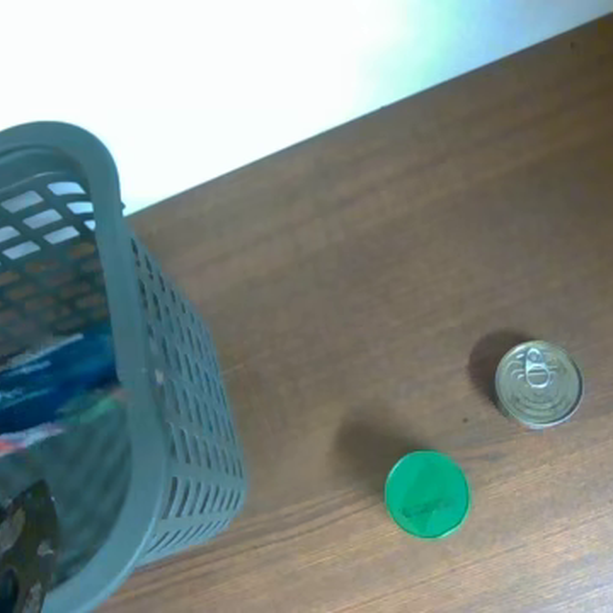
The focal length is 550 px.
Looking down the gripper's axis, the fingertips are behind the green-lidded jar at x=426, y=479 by 26 centimetres.
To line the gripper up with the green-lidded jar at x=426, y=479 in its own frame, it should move 6 centimetres to the right and 23 centimetres down.
